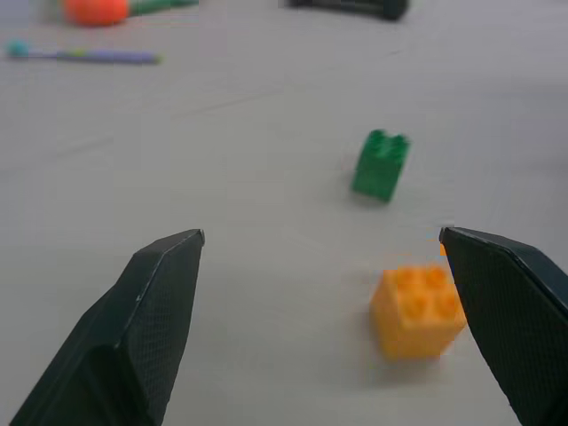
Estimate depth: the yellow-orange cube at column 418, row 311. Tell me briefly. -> That's 14.6 cm.
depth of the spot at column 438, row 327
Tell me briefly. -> 14.1 cm from the camera.
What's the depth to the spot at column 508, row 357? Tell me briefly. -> 7.1 cm or so.
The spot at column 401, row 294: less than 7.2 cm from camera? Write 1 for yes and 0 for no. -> 0
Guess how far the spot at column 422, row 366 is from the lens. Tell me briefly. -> About 15.5 cm from the camera.
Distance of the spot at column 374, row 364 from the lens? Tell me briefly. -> It's about 15.5 cm away.
